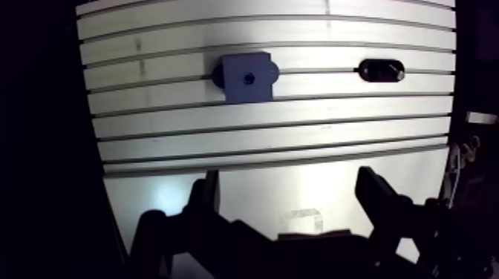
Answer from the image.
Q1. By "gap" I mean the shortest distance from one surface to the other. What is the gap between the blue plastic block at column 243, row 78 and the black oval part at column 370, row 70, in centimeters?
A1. 15.7 cm

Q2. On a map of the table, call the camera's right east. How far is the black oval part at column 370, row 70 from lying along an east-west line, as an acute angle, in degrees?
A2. 5 degrees

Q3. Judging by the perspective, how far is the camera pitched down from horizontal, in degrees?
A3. 71 degrees

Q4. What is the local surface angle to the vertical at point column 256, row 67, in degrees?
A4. 89 degrees

